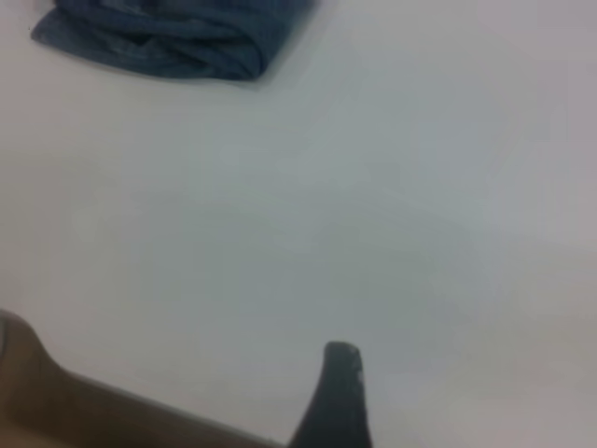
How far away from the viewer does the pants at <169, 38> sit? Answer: Its depth is about 53.5 cm.
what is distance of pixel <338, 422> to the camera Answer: 9.2 cm.
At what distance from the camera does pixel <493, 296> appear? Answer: It's about 41.9 cm away.
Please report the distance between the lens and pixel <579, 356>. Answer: I'd say 39.9 cm.
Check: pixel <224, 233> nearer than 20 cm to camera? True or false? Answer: false
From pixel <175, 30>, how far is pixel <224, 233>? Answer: That's roughly 21.5 cm.
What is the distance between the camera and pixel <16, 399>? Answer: 37.1 cm from the camera.
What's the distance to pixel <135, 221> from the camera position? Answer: I'd estimate 44.8 cm.
